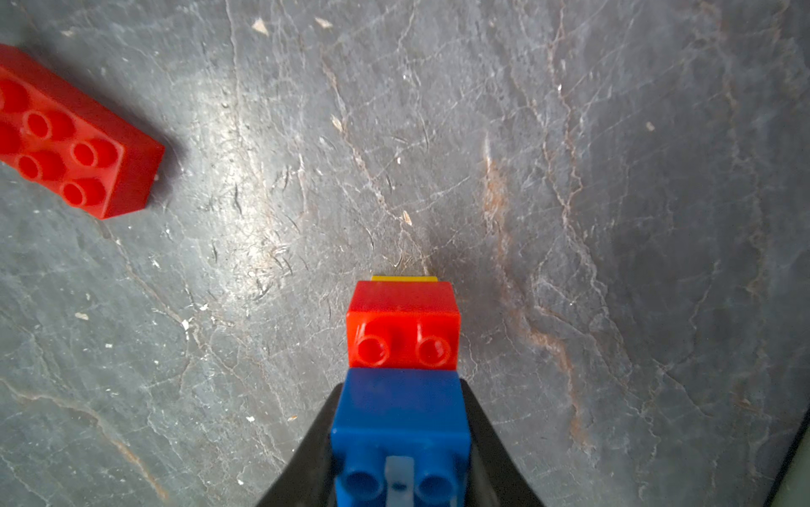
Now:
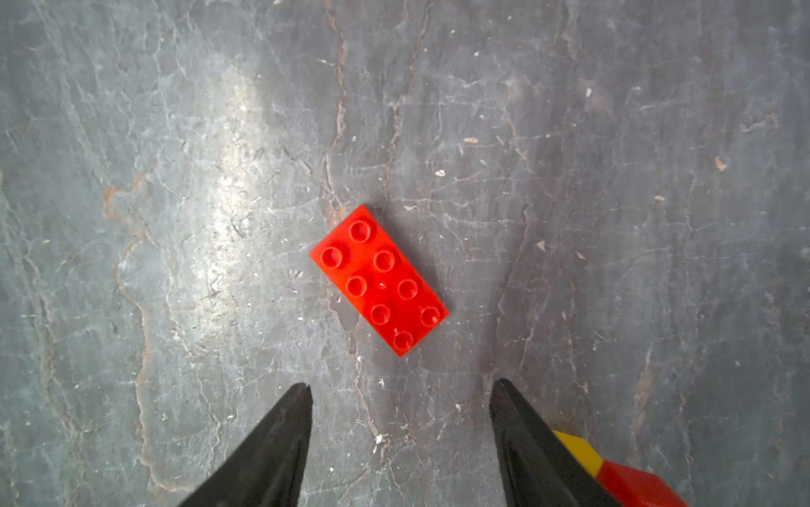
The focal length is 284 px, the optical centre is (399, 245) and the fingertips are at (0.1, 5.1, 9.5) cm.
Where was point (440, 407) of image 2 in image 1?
[232, 279]
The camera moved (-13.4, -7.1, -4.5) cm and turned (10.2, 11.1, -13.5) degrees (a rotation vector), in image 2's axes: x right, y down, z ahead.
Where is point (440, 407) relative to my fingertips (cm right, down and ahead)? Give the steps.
Same point in image 1: (232, 279)
Lens distortion: small
With the camera's turn undone = (232, 279) rotated by (-10.2, -11.1, 13.5) degrees = (130, 286)
Parallax in x = 130 - 440 = -310 px
Pixels from centre = 130 - 399 = -269 px
Depth = (focal length * move right - pixels from centre * move ahead) / parallax = (284 * (-13.4) - (-269) * (-4.5)) / (-310) = (-3805.6 - 1210.5) / (-310) = -5016.1 / (-310) = 16.2 cm
Right of the camera: about 2.4 cm
Down from the camera: about 8.6 cm
Offset = (right, down, depth) - fingertips = (2.4, 8.6, 16.2) - (0.1, 5.1, 9.5) = (2.3, 3.5, 6.7) cm
Would the fingertips close on that exact spot? no
